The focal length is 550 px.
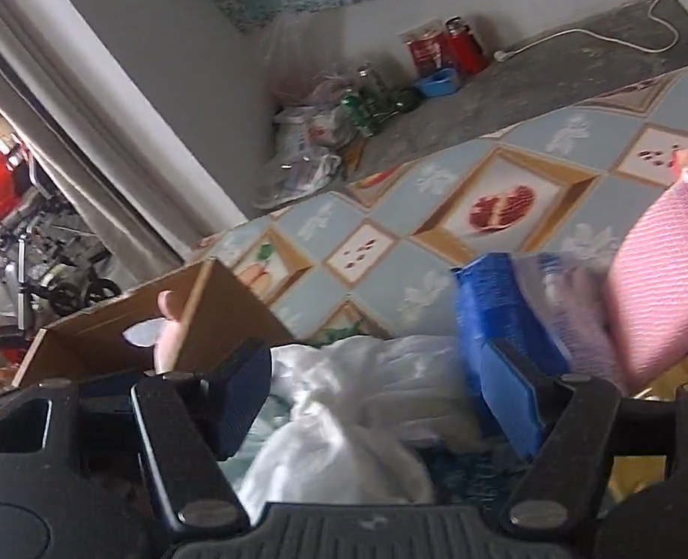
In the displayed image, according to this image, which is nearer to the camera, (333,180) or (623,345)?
(623,345)

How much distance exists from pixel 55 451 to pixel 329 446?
9.04 inches

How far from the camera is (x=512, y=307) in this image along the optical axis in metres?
0.337

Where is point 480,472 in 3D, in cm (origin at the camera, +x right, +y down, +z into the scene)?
(7.0, 10.3, 27.8)

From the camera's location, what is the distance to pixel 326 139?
1897 millimetres

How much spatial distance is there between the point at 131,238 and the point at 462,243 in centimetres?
165.0

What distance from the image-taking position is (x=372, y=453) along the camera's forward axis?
0.933ft

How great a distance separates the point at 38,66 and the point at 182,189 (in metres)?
0.655

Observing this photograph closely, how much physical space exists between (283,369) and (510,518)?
30.5 cm

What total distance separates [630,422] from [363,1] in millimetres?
1976

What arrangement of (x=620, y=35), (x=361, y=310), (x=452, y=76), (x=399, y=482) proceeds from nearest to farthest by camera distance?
(x=399, y=482)
(x=361, y=310)
(x=620, y=35)
(x=452, y=76)

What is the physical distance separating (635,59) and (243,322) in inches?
52.04

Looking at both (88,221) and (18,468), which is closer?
(18,468)

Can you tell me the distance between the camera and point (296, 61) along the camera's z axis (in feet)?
6.647

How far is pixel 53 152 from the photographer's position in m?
1.663

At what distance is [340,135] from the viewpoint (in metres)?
1.897

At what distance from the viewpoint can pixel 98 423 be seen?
0.079 m

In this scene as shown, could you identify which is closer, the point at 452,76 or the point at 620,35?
the point at 620,35

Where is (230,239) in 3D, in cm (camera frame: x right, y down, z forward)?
(-15.9, -5.5, 77.9)

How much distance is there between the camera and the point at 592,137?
0.486 m

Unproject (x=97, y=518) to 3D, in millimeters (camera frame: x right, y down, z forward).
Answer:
(-28, 28, 56)

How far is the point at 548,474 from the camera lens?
6.5 centimetres

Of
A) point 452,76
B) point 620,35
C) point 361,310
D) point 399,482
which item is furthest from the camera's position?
point 452,76
